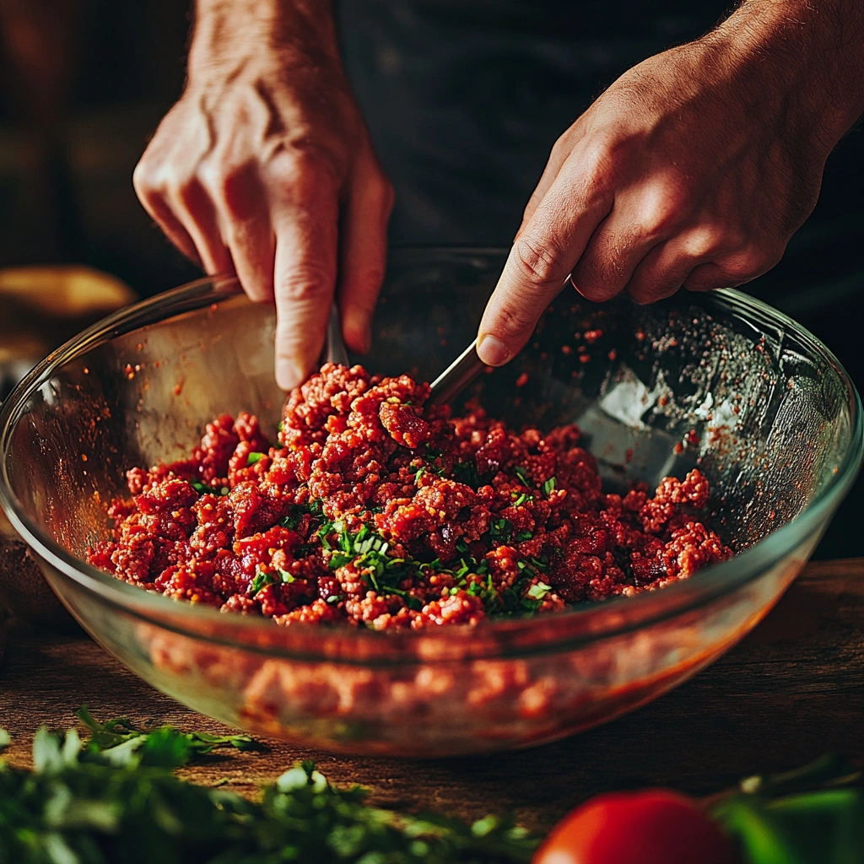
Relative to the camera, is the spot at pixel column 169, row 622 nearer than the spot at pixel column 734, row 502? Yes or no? yes
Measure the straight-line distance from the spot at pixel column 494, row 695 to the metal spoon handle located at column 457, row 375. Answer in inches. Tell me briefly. That's roughly 6.2 inches.
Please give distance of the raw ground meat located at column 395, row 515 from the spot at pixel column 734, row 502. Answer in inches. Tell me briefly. Close to 5.4 inches.
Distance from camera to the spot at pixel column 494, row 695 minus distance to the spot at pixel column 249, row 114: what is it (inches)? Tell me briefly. Just about -6.0 inches.
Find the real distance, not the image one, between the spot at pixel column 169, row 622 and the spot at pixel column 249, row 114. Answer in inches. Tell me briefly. About 9.3 inches.
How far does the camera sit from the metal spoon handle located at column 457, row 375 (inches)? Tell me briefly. Maybe 20.8 inches.
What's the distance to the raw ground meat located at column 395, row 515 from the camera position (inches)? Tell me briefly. 18.8 inches or so.
